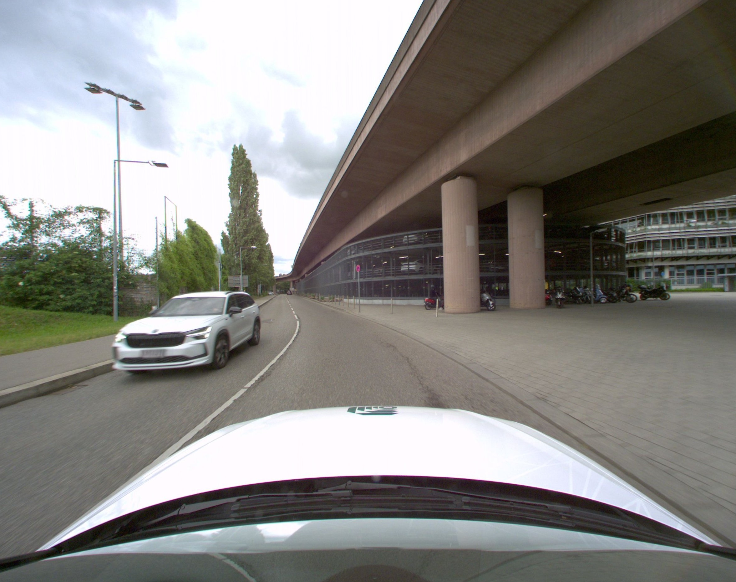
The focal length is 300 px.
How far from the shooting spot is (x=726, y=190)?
20.6 m

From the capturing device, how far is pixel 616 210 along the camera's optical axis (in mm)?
25706

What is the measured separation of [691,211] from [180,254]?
7136cm

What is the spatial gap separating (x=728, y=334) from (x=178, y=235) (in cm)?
2848

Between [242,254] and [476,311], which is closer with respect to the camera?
[476,311]

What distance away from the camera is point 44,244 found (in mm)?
15215

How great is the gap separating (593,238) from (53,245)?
35.8 metres

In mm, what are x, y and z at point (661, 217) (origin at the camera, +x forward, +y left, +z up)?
(49380, -47818, 11849)

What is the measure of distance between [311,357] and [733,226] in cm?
6919

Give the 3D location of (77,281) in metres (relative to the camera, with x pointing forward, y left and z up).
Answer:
(15.01, 14.33, 0.45)

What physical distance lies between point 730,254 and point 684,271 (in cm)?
547

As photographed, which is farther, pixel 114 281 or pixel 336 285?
pixel 336 285

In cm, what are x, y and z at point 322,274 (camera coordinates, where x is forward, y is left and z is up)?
(5621, 846, 294)

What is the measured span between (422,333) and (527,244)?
12.3 metres

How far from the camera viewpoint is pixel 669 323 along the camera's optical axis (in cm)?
929

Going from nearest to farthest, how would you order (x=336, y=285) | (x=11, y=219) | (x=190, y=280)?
1. (x=11, y=219)
2. (x=190, y=280)
3. (x=336, y=285)

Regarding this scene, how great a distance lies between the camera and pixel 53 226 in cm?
1555

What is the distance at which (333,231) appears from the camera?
44.7 m

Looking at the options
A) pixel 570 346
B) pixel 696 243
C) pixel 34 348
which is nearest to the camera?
pixel 570 346

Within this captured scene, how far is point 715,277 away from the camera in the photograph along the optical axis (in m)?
42.5

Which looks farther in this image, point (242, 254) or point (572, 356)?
point (242, 254)

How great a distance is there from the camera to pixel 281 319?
17172 mm

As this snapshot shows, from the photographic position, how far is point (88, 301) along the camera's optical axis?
50.7ft
